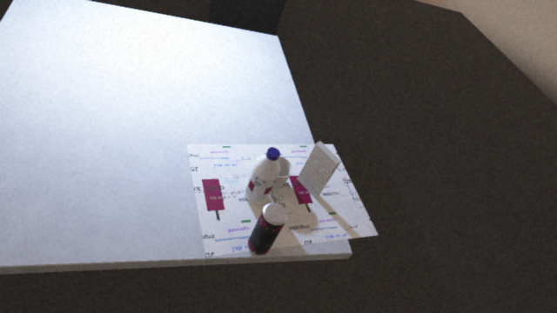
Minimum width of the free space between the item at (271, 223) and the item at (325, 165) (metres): 0.197
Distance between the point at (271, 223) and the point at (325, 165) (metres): 0.252
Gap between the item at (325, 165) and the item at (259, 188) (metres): 0.108
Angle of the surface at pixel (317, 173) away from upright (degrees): 0
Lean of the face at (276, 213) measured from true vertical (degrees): 90
